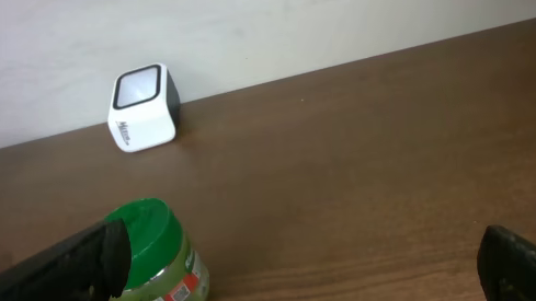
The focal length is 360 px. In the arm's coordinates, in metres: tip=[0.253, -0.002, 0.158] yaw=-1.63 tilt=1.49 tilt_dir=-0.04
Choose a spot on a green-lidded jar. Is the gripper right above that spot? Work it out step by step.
Green-lidded jar: pixel (167, 271)
Where the gripper would land: below the image
Offset right in the image ≈ -0.111 m
Offset up in the image ≈ 0.083 m
Image right, in the arm's axes = (cos(yaw), sin(yaw)) = (cos(-1.63), sin(-1.63)) = (-0.059, -0.998)
Image up, in the arm's axes = (-sin(yaw), cos(yaw)) = (0.998, -0.059)
Move = offset right × image right + offset up × image up = -0.111 × (-0.059, -0.998) + 0.083 × (0.998, -0.059) = (0.089, 0.106) m
Target = tip + move = (0.253, -0.002) + (0.089, 0.106) = (0.342, 0.104) m
Length of the move = √(0.089² + 0.106²) = 0.138 m
Lined up (within 0.02 m)? 0.138 ≥ 0.02, so no
